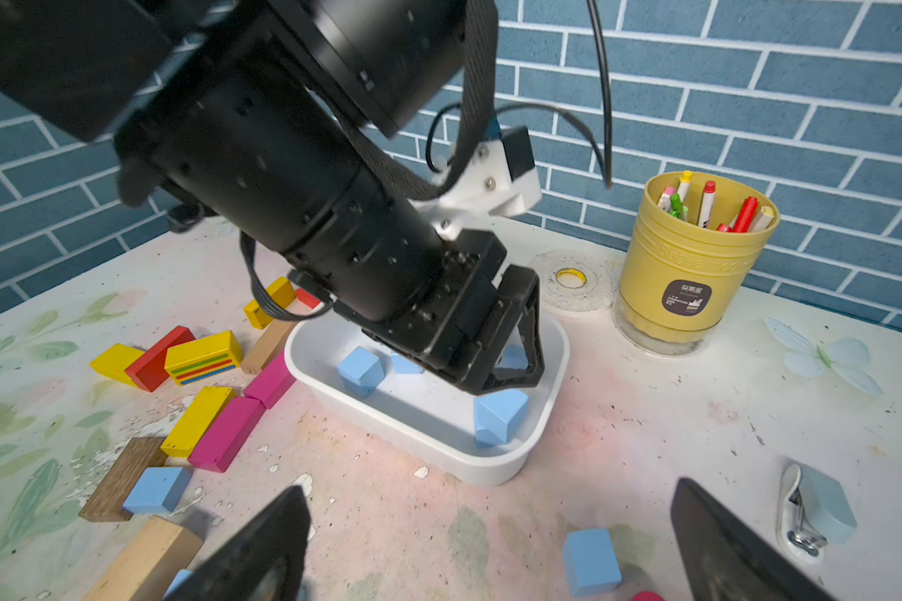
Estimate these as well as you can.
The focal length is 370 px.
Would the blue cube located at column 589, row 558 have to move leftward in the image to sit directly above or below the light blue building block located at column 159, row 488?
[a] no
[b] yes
[b] yes
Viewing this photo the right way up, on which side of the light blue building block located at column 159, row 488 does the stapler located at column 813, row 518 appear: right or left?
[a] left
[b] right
[b] right
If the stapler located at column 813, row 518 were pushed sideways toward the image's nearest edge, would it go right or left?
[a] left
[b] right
[b] right
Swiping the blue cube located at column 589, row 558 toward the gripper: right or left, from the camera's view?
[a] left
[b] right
[a] left
